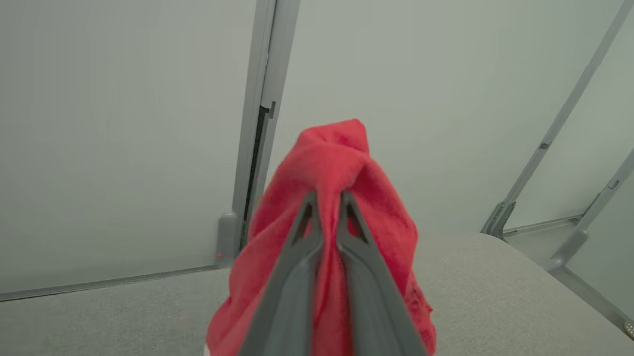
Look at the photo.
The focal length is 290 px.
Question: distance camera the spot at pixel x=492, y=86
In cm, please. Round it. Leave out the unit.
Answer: 79

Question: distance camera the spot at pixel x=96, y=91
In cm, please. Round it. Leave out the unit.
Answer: 45

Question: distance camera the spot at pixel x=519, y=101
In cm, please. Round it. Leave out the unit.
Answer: 82

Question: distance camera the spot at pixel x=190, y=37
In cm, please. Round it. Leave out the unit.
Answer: 46

